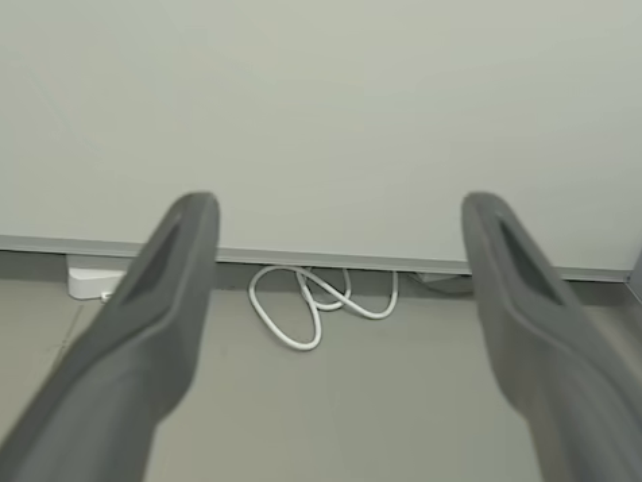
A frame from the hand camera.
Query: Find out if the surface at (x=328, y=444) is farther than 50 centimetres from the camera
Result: Yes
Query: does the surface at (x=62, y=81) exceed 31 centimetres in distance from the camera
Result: Yes
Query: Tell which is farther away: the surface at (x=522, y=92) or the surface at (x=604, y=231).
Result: surface at (x=604, y=231)
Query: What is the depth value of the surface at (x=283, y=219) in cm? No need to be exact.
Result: 81
